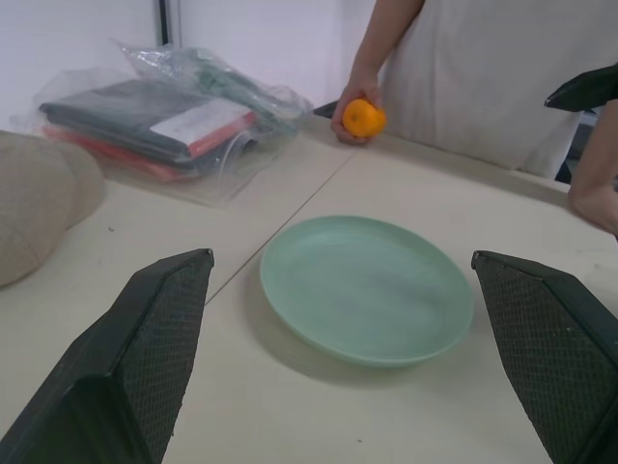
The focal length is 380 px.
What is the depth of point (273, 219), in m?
0.451
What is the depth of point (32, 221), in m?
0.349
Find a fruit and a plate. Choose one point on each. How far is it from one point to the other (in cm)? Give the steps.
Fruit: pixel (363, 120), depth: about 64.5 cm
Plate: pixel (361, 287), depth: about 36.5 cm
Gap in the image plane: about 24.8 cm
Depth gap = 64.5 - 36.5 = 28.0 cm
Distance = sqrt(gap in the image plane^2 + depth gap^2) = sqrt(24.8^2 + 28.0^2) = 37.4 cm
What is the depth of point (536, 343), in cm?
7.6
